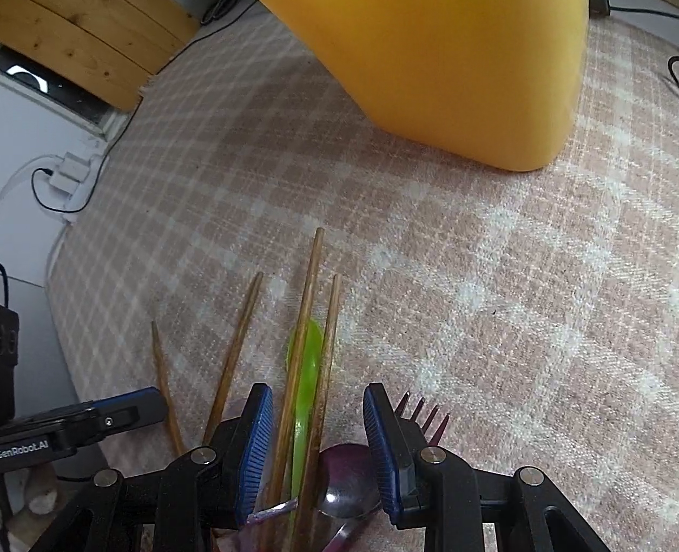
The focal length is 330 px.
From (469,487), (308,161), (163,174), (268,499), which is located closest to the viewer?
(469,487)

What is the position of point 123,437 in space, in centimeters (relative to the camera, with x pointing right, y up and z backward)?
(-18.4, -13.5, -21.6)

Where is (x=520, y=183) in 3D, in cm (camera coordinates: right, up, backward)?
(8.7, 4.6, -13.9)

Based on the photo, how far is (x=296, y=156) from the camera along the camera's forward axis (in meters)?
0.210

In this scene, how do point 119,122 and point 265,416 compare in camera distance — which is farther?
point 119,122

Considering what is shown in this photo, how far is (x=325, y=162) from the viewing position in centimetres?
19.7

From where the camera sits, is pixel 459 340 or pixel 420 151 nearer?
pixel 459 340

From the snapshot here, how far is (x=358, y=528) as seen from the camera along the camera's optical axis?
121 mm

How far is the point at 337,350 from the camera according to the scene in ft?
0.513

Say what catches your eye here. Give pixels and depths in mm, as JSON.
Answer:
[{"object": "yellow bucket", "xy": [439, 38], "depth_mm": 83}, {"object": "metal spoon", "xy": [349, 488], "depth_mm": 113}, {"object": "fork", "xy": [429, 419], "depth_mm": 114}, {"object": "green plastic spoon", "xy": [307, 374], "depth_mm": 152}]

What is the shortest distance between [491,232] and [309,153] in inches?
4.91

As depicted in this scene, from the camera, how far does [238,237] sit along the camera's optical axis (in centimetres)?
21.2

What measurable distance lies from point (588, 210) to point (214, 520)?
0.179m

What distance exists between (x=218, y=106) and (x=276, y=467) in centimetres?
31.9

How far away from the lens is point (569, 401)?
10.3cm

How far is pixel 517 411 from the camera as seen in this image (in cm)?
11.2

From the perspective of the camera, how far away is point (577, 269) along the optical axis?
0.382 feet

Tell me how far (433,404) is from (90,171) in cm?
57.5
